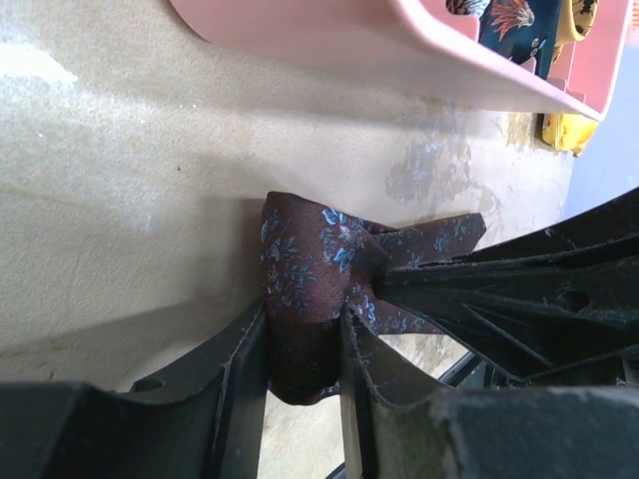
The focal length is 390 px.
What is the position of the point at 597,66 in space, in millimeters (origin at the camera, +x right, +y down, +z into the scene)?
(191, -124, 270)

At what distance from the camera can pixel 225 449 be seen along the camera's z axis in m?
0.070

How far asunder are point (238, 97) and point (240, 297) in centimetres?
7.9

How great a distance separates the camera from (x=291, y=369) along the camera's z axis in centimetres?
12.4

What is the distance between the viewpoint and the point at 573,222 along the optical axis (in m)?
0.150

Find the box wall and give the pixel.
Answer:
(399,50)

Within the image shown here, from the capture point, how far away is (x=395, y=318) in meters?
0.220

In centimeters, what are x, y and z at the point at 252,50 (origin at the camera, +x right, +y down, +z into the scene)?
(-2.5, -6.5, 13.0)

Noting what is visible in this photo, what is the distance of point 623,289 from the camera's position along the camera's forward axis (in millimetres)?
126

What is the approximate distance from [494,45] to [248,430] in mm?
147

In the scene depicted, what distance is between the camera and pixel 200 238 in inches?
5.62

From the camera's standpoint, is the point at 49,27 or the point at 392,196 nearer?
the point at 49,27

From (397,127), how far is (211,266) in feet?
0.462

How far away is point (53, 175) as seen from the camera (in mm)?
104

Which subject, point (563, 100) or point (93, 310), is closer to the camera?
point (93, 310)

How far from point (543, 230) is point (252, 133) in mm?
123

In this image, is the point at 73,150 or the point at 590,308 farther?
the point at 590,308

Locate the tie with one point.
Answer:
[310, 259]

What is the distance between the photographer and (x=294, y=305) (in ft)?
0.396
